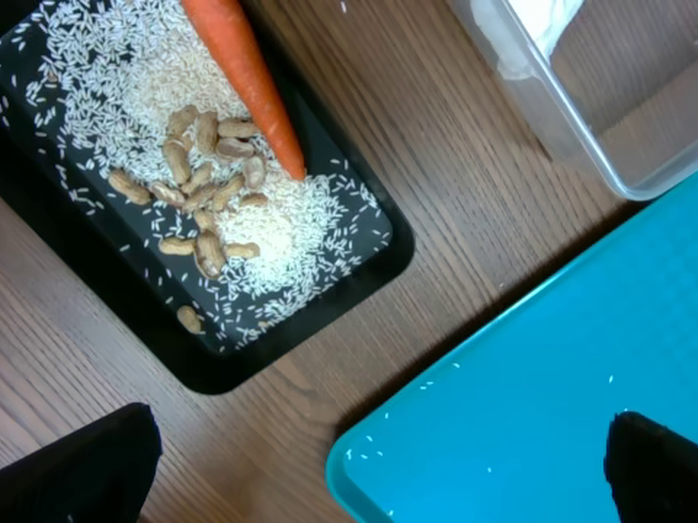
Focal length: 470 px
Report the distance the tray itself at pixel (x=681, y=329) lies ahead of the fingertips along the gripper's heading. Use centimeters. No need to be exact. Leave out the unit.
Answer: 25
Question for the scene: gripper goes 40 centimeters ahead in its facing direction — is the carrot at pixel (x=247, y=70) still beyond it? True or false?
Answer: False.
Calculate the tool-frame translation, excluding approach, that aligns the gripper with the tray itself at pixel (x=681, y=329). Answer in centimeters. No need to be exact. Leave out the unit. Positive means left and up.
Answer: (-25, -15)
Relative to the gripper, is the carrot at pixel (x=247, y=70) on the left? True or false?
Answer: True.
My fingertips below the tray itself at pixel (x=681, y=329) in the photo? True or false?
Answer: True.
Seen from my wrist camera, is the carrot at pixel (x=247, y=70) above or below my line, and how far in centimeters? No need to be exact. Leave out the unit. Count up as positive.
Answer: +5
